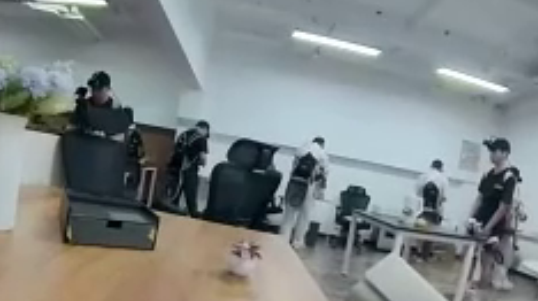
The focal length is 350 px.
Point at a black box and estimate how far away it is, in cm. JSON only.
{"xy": [93, 221], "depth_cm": 67.5}
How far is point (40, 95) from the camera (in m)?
0.58
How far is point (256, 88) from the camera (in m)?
5.36
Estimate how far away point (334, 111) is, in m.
5.34
